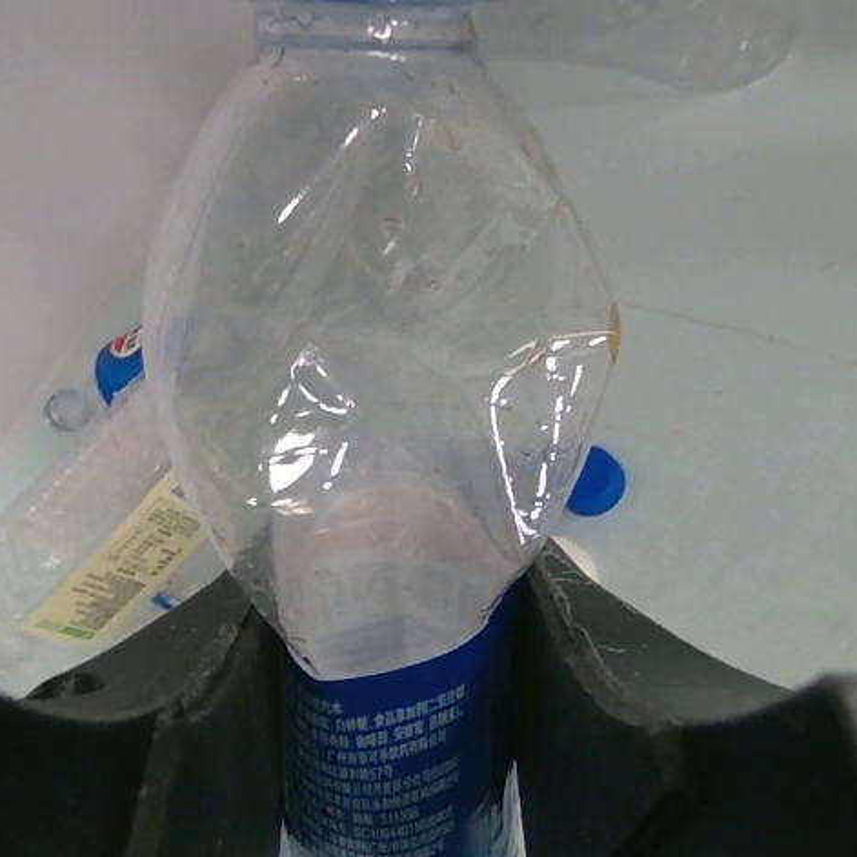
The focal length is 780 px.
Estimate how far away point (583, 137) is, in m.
0.449
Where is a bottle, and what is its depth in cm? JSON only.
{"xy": [381, 326], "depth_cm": 9.2}
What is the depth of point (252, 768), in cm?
7.2
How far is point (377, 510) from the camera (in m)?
0.088
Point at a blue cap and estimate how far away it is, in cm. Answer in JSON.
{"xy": [601, 481], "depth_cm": 34.1}
